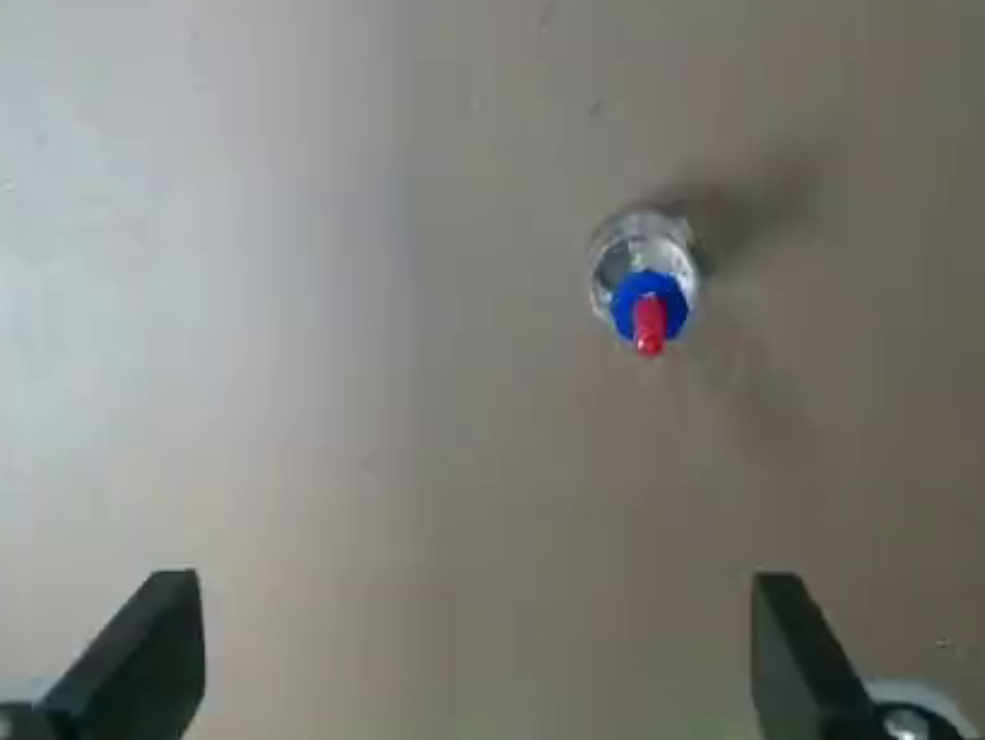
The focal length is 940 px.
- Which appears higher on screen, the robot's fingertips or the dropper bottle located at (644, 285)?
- the dropper bottle located at (644, 285)
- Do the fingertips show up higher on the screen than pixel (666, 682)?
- yes
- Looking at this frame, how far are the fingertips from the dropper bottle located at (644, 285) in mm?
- ~284 millimeters
